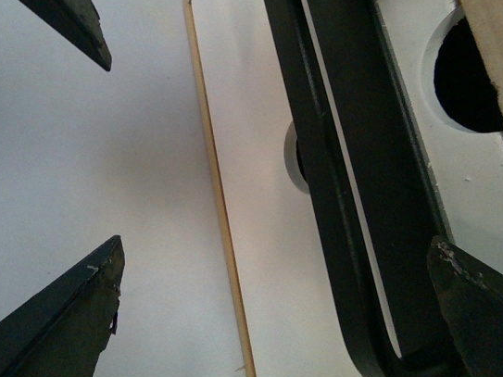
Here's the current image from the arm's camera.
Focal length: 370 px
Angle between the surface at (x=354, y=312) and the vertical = 5 deg
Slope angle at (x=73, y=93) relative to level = 0 deg
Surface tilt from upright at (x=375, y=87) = 49 deg
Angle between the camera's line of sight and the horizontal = 59 deg
